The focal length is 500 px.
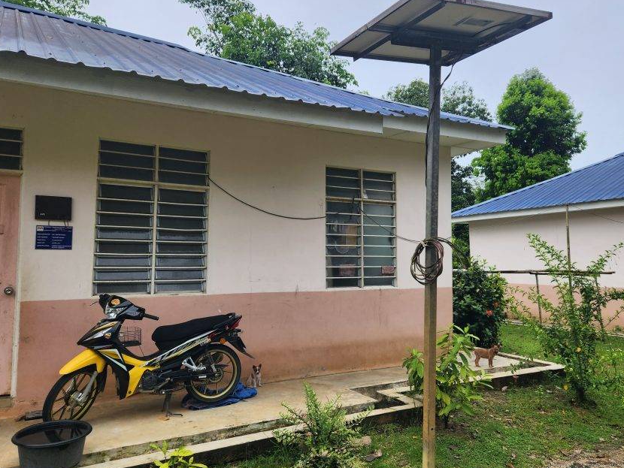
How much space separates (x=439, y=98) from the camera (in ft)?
10.8

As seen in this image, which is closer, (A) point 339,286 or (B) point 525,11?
(B) point 525,11

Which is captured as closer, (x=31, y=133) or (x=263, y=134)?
(x=31, y=133)

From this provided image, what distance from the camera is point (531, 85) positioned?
736 inches

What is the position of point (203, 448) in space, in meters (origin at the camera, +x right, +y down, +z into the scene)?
(-0.81, 1.61, 3.82)

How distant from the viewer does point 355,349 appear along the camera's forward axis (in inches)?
249

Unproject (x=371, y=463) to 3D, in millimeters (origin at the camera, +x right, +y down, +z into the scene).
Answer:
(469, 1792, 3930)

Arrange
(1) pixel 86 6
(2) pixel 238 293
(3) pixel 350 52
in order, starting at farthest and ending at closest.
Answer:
(1) pixel 86 6, (2) pixel 238 293, (3) pixel 350 52

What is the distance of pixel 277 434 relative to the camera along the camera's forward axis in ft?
13.0

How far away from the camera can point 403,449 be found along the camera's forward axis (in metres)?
4.17

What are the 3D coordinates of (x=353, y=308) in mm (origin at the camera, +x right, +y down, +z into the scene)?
(535, 943, 6340)

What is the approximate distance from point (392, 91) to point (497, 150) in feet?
23.7

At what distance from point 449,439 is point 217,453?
2.02m

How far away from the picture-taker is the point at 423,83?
23.1 m

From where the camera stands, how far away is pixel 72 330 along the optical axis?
15.8 ft

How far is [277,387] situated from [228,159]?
102 inches

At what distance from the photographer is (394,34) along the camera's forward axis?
326 cm

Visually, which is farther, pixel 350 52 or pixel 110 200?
pixel 110 200

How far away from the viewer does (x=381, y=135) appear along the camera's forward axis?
6.41 metres

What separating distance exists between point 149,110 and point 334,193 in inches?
95.2

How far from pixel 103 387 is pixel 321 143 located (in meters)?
3.62

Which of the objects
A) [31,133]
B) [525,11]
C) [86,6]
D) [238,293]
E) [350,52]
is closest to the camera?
[525,11]

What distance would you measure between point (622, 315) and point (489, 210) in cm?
420
